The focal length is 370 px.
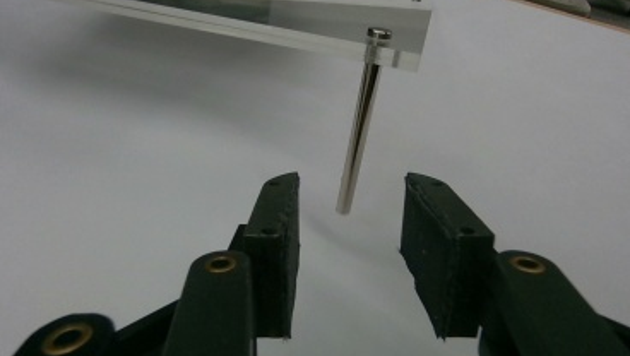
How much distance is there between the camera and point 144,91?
0.234 meters

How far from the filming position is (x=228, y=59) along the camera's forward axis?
25.9 centimetres

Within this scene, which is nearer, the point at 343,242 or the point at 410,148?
the point at 343,242

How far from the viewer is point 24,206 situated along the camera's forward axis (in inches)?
6.90

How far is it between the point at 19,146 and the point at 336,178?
6.72 inches

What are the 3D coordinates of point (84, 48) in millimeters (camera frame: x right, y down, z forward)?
(-164, -92, 266)

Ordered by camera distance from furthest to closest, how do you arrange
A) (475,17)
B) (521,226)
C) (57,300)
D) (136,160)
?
(475,17), (136,160), (521,226), (57,300)

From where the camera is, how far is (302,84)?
0.240 meters

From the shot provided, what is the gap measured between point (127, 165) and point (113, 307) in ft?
0.252

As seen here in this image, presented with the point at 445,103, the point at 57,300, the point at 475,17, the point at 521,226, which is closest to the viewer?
the point at 57,300

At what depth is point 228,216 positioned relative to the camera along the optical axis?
6.81 inches

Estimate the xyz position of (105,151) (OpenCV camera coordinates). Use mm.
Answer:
(-112, -14, 199)

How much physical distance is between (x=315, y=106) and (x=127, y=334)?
181mm

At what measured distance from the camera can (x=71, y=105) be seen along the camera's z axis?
0.737 ft

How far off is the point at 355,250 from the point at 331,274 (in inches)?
0.62

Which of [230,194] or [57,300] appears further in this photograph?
[230,194]

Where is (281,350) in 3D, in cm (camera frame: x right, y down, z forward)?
(-1.2, 6.3, 13.5)

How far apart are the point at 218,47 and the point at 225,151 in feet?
0.352

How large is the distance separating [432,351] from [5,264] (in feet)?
0.574

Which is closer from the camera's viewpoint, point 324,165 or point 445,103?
point 324,165

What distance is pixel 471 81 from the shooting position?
24.5 centimetres

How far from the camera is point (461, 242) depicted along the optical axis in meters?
0.071

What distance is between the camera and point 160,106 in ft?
0.735
